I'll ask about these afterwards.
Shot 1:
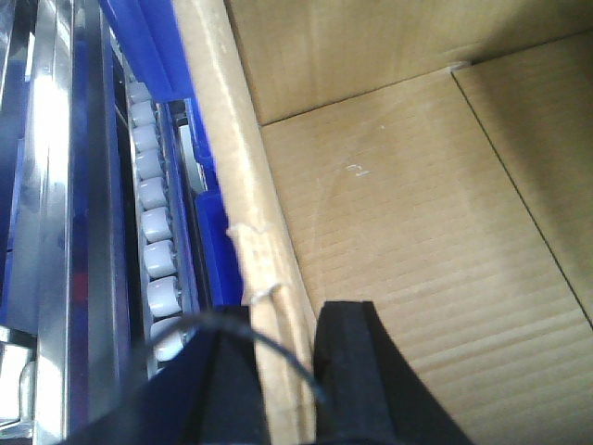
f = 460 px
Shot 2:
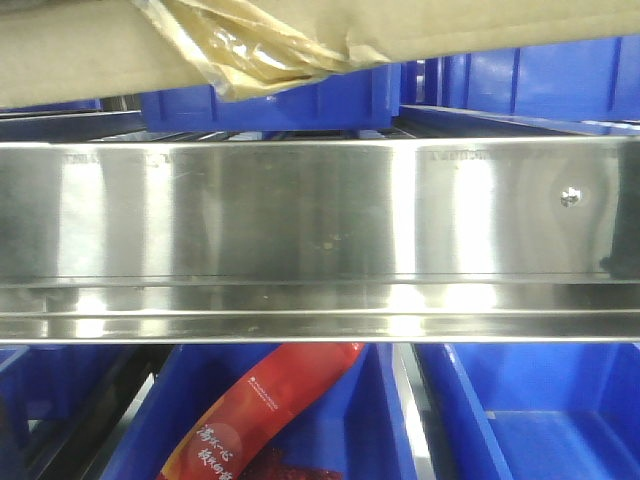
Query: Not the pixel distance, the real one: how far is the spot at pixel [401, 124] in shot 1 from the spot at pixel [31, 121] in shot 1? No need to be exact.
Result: roughly 37 cm
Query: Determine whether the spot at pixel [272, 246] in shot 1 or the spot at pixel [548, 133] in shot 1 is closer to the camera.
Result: the spot at pixel [272, 246] in shot 1
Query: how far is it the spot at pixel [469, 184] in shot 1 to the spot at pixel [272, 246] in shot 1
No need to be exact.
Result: roughly 24 cm
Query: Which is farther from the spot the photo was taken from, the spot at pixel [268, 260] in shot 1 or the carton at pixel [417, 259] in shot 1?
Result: the carton at pixel [417, 259] in shot 1
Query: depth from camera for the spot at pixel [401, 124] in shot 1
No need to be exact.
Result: roughly 33 cm
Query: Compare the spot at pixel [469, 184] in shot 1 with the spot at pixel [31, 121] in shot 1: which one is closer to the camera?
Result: the spot at pixel [469, 184] in shot 1
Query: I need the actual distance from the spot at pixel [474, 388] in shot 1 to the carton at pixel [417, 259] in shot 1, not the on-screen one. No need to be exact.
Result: roughly 8 cm
